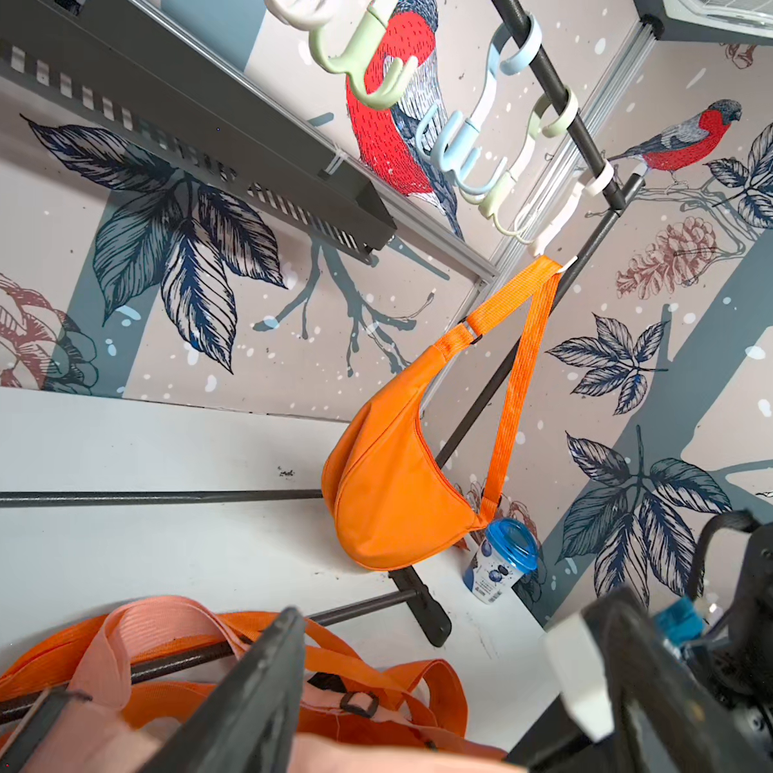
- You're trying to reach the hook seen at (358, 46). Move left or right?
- Left
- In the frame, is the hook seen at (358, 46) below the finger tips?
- No
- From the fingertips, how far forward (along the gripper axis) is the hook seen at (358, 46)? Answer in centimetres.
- 27.2 cm
